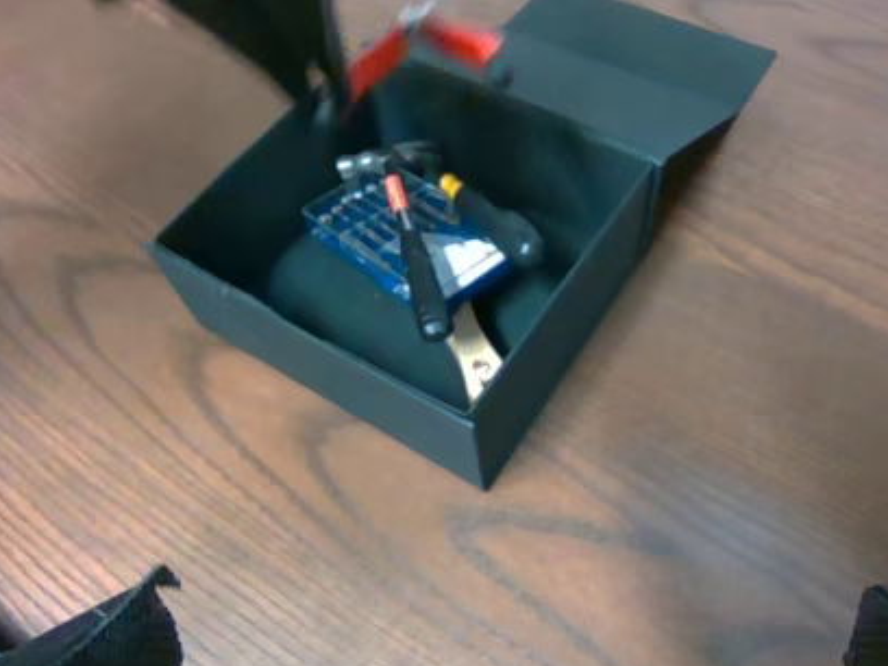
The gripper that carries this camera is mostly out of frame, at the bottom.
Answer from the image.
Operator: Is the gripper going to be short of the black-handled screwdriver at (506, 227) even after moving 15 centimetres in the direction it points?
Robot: Yes.
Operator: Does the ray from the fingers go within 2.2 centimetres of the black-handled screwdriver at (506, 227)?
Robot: Yes.
